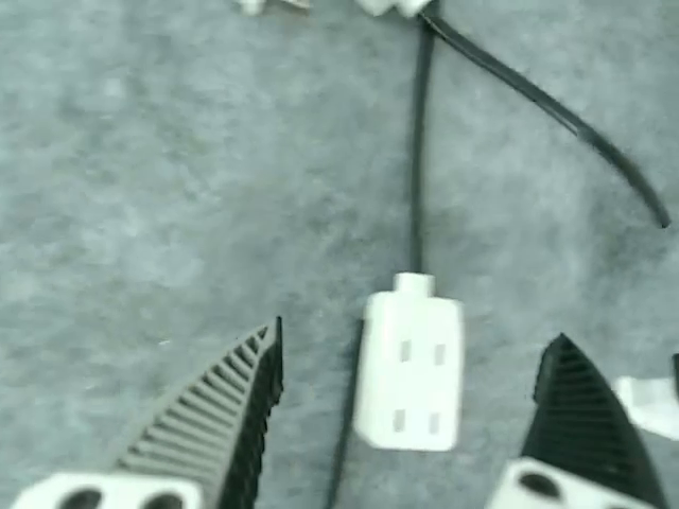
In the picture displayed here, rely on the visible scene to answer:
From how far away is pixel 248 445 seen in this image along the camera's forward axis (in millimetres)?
89

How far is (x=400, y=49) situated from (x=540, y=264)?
0.10 meters

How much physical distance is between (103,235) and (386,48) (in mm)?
115

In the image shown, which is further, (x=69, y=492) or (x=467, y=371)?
(x=467, y=371)

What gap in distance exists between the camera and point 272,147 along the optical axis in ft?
0.53

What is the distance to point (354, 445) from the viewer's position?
165 mm

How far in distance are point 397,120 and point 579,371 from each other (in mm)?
105

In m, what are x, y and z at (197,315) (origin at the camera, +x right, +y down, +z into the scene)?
(-0.045, 0.020, 0.154)

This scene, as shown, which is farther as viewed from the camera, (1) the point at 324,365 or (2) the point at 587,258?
(2) the point at 587,258

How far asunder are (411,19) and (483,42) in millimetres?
30

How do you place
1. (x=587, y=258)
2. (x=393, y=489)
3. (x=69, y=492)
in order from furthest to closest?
(x=587, y=258)
(x=393, y=489)
(x=69, y=492)

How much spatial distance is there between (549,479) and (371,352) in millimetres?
82

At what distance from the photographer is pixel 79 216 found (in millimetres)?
147

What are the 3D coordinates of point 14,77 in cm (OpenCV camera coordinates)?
(-9.7, -5.3, 14.4)

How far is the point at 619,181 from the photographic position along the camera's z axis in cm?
19.4

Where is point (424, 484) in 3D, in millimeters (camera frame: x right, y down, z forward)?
(31, 82, 171)

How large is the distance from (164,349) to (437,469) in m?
0.10

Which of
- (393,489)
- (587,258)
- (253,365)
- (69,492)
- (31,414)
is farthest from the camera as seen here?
(587,258)

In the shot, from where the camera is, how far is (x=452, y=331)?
155 millimetres

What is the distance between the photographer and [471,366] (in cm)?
17.6

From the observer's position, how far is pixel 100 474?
0.07 metres

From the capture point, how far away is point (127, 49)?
0.497 ft

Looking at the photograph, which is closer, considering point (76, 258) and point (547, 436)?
point (547, 436)
